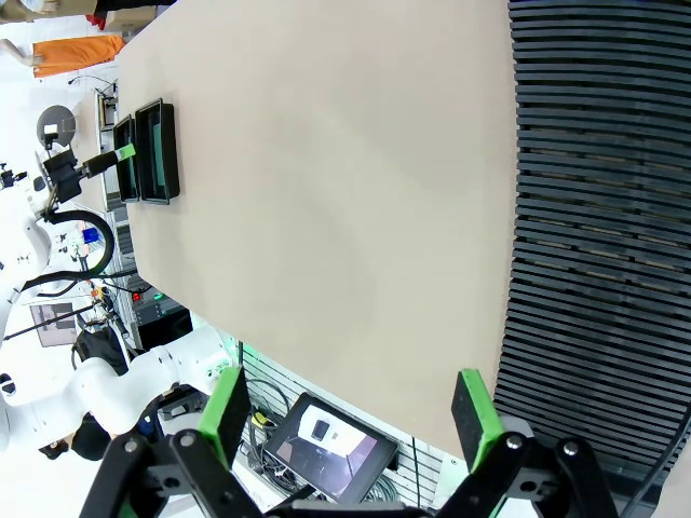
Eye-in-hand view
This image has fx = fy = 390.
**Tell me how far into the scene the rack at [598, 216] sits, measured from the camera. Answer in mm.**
214 millimeters

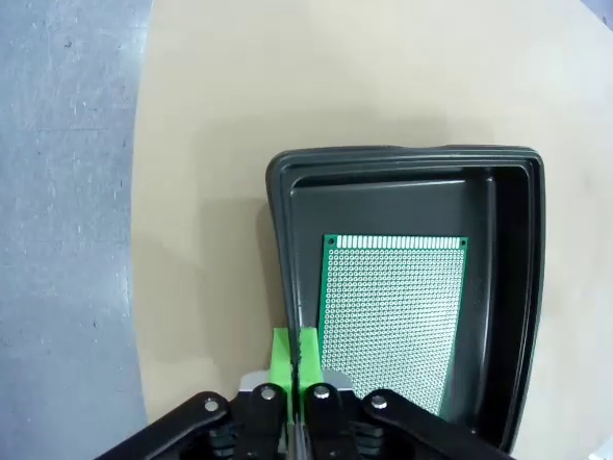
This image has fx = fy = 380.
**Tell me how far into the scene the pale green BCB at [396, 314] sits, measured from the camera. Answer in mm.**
167 millimeters

